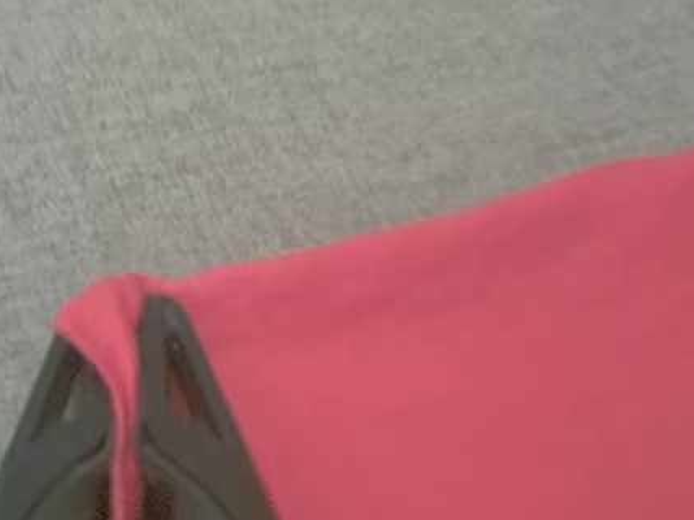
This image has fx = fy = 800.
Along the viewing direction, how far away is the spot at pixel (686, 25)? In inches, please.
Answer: 6.9 in
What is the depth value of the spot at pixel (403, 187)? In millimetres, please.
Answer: 129 mm
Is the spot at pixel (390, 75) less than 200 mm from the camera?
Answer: Yes
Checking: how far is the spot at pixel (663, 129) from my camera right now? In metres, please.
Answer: 0.154 m
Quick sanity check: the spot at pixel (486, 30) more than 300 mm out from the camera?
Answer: No
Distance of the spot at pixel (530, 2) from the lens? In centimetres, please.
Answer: 16.6 cm
